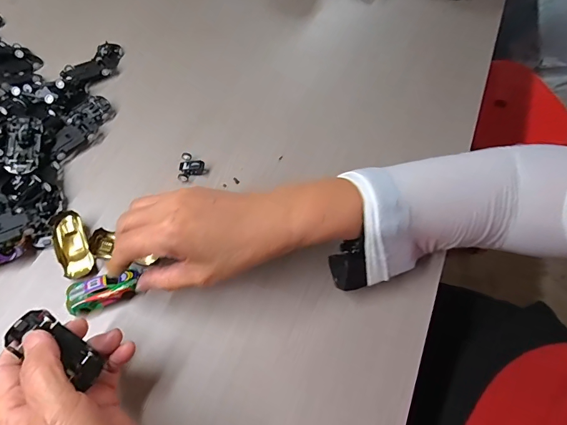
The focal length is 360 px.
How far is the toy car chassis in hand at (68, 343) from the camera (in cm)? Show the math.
Edges: (14, 322), (96, 380)
Physical span ≈ 6.8 cm
Span in pixels = √((96 − 14)² + (380 − 322)²) = 100 px
Depth = focal length × physical span ÷ span in pixels = 360 × 6.8 ÷ 100 = 24.5 cm
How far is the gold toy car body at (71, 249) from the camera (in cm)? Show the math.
Edges: (63, 211), (80, 279)
Physical span ≈ 6.6 cm
Span in pixels = √((80 − 63)² + (279 − 211)²) = 70 px
Depth = focal length × physical span ÷ span in pixels = 360 × 6.6 ÷ 70 = 33.9 cm
